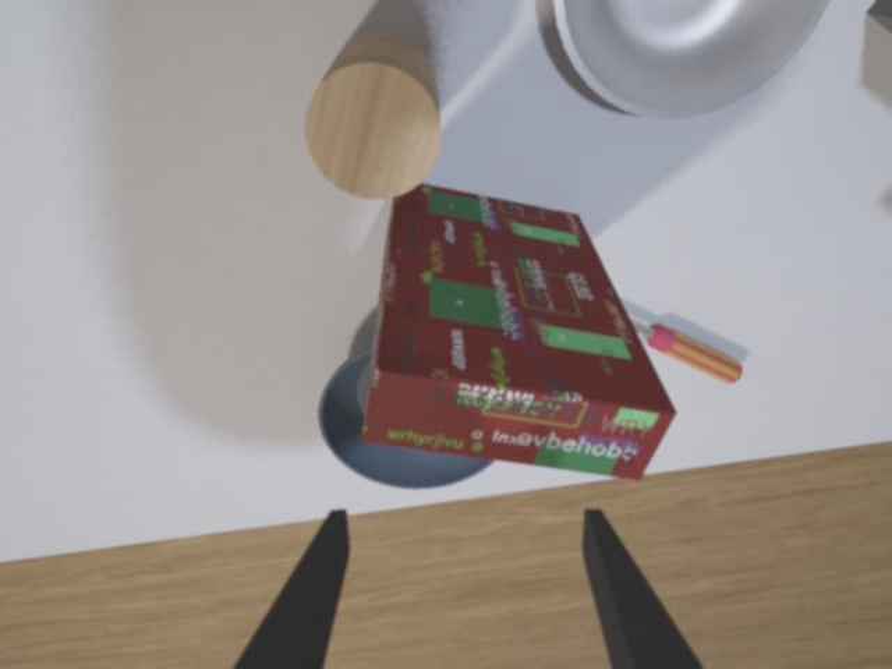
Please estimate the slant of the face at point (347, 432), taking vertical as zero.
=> 39°
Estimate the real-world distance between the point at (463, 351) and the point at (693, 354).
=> 18.3 centimeters
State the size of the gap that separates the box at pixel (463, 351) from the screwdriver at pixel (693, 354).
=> 0.5 centimeters
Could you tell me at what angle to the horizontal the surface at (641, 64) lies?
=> 41°
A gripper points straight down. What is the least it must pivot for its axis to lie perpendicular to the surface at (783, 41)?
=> 67°
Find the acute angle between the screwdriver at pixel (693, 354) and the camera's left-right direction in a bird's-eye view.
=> 28°
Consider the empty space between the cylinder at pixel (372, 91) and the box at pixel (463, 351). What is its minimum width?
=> 1.3 centimeters
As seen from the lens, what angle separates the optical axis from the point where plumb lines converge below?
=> 34°
